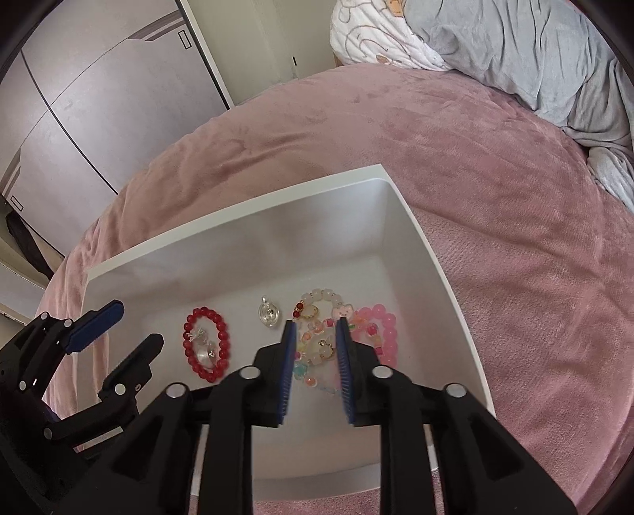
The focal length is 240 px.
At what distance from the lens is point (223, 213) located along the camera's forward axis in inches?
6.31

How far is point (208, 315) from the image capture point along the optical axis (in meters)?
0.229

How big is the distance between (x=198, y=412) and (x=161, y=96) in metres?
1.605

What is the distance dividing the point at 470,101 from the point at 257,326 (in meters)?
0.583

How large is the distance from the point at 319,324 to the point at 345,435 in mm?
101

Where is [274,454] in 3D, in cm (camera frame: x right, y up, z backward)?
(-3.5, -16.0, -15.6)

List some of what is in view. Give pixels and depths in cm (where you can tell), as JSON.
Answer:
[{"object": "pink bracelet", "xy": [386, 329]}, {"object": "multicoloured bead bracelet", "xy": [317, 349]}, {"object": "pink blanket", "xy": [495, 166], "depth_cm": 26.4}, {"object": "red bead bracelet", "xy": [189, 344]}, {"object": "silver pendant", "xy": [268, 314], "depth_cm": 22.0}, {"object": "white box", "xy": [237, 209], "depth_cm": 15.9}]

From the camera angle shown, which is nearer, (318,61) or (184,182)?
(184,182)

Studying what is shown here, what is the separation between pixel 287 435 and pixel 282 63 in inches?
101.81

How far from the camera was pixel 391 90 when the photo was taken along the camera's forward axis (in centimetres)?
39.7

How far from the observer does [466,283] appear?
0.645 ft

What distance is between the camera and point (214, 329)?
22.3cm

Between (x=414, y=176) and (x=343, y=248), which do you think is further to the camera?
(x=414, y=176)

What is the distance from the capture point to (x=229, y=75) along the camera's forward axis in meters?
1.516

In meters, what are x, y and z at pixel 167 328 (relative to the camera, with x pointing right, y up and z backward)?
(-0.170, -0.074, -0.233)

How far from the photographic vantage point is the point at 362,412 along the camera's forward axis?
0.064 m

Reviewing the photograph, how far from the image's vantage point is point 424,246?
0.123 m

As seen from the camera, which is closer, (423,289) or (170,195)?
(423,289)
